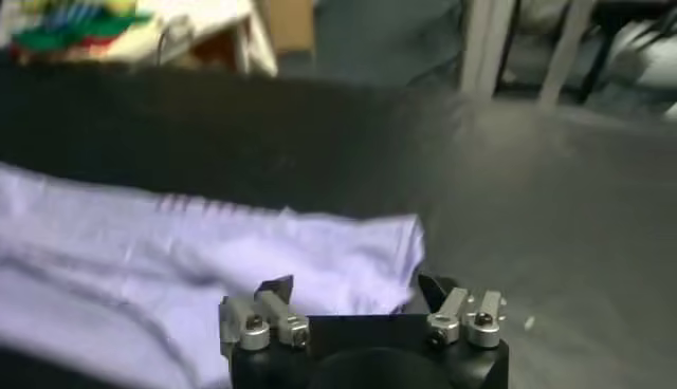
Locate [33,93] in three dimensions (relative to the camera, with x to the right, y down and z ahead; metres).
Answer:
(-0.601, -0.210, 0.674)

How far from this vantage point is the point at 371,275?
312 mm

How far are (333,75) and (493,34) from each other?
5.245ft

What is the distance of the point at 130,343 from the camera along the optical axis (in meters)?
0.29

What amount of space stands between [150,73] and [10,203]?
39.5 cm

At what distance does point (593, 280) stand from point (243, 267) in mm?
318

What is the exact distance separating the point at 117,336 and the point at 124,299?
0.109 feet

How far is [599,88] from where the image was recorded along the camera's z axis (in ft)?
7.21

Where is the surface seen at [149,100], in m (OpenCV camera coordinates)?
(-0.345, -0.180, 0.624)

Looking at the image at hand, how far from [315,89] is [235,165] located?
0.23 m

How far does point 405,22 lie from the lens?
334.8 centimetres

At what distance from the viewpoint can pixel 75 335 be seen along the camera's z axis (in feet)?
0.97

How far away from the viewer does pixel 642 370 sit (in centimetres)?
25.9

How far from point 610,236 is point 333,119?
1.243 ft

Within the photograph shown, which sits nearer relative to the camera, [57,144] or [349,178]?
[349,178]

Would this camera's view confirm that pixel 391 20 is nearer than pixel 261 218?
No

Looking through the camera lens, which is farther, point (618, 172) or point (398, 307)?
point (618, 172)

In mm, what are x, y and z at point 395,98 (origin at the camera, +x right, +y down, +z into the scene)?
(90, -169, 578)

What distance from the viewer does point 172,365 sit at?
276 millimetres

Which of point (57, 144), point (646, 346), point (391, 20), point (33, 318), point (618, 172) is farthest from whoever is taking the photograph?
point (391, 20)

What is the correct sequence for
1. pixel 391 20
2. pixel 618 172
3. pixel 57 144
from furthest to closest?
pixel 391 20, pixel 57 144, pixel 618 172

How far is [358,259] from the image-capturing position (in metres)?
0.33

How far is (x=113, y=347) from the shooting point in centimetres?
28.7
